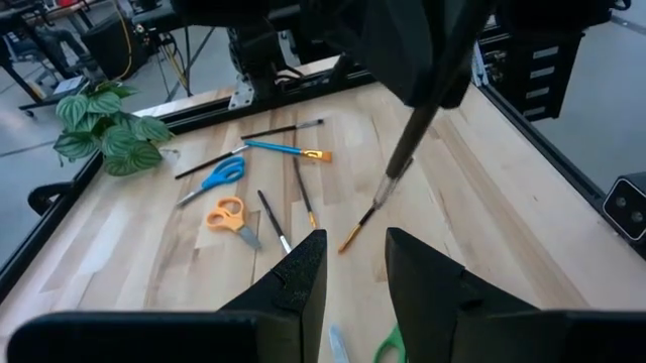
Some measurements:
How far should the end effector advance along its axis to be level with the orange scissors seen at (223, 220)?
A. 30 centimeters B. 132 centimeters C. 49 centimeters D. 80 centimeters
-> A.
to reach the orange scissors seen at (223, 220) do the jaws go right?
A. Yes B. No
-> B.
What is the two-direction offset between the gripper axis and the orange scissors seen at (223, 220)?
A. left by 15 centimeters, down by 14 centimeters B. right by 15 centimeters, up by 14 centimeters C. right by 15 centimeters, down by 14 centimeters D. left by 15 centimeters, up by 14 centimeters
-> A.
